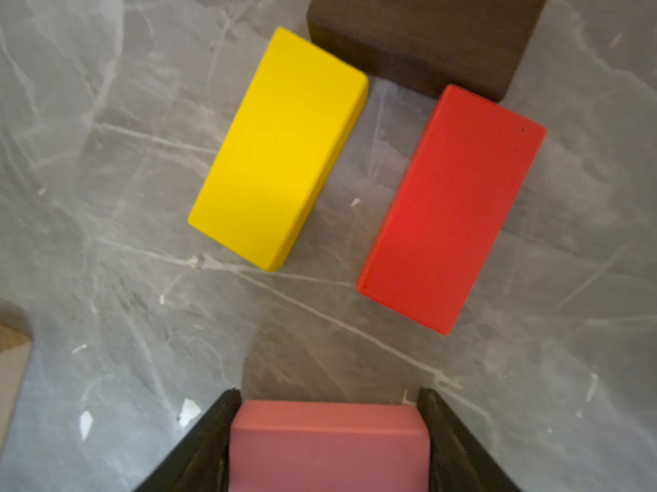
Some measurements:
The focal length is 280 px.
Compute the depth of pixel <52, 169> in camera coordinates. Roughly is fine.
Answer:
Its depth is about 9 cm.
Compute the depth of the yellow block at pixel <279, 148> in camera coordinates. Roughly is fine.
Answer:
Its depth is about 7 cm.
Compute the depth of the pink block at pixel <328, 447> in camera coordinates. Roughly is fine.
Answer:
Its depth is about 7 cm.
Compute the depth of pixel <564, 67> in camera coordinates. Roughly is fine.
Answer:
Its depth is about 8 cm.
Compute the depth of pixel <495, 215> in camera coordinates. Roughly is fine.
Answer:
Its depth is about 7 cm.
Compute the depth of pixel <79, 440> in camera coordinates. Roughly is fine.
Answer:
Its depth is about 10 cm.
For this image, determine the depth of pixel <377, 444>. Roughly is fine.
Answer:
Looks like 7 cm.
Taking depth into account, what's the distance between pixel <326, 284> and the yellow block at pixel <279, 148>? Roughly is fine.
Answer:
Straight line: 4 cm.
